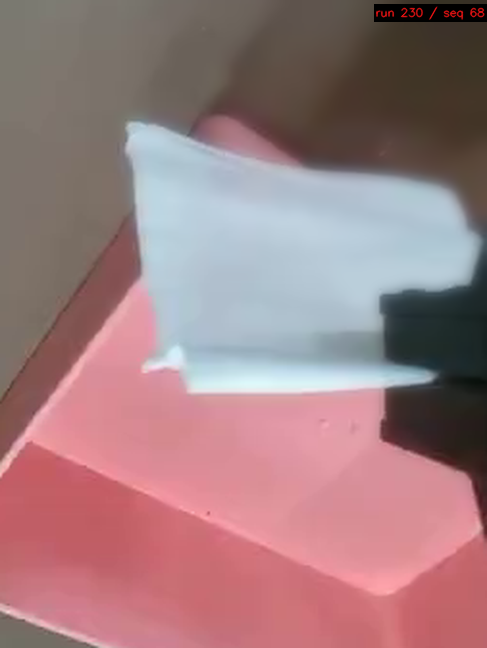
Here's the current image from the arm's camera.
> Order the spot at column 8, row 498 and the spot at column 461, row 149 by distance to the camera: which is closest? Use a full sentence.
For the spot at column 8, row 498 versus the spot at column 461, row 149, closer to the camera is the spot at column 461, row 149.
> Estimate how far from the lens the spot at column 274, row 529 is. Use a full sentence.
From the viewpoint of this photo, the spot at column 274, row 529 is 47.6cm away.
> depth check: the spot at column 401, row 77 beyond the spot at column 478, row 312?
Yes
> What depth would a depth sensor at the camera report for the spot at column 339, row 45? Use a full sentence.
The distance from the camera to the spot at column 339, row 45 is 30.1cm.
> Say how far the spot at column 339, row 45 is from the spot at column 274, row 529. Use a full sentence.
As the crow flies, the spot at column 339, row 45 to the spot at column 274, row 529 is 30.0cm.
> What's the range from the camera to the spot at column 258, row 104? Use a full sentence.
From the viewpoint of this photo, the spot at column 258, row 104 is 31.4cm away.
